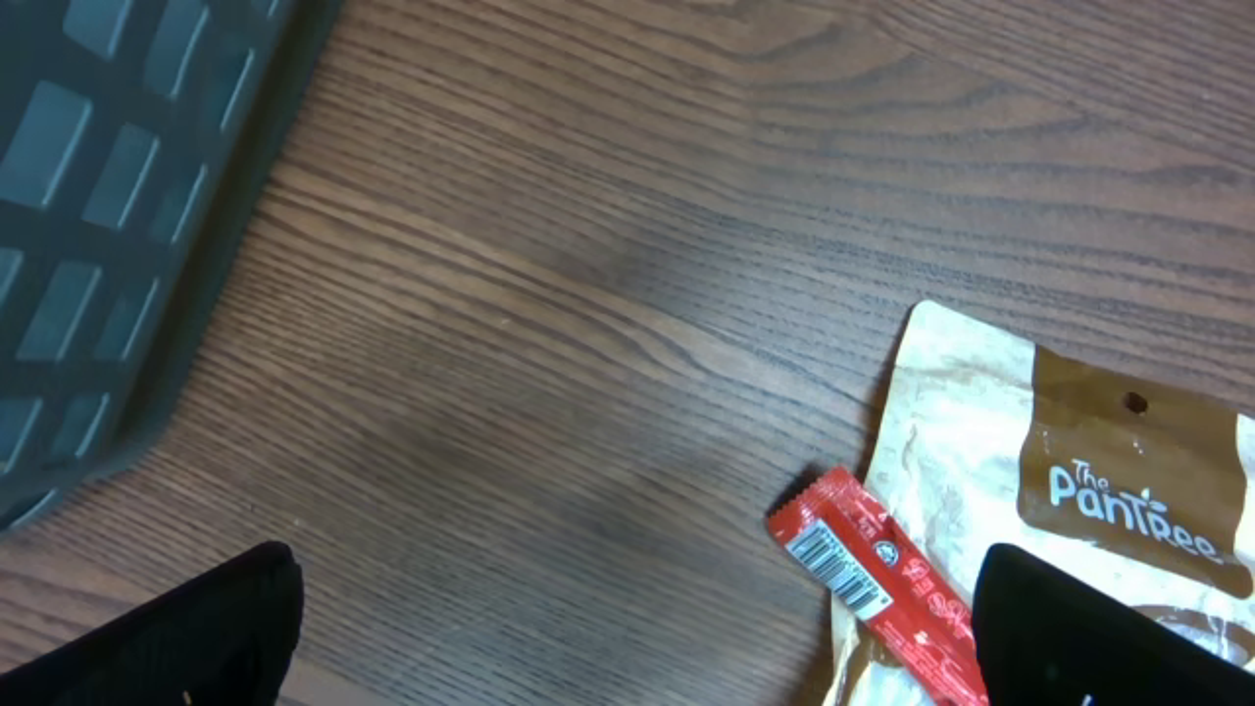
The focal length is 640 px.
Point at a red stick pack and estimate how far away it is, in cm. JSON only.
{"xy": [885, 587], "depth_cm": 19.9}
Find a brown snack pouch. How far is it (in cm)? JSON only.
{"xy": [1069, 489], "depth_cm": 19.8}
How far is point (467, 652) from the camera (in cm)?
22.1
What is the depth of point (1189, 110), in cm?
22.3
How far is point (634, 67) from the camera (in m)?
0.231
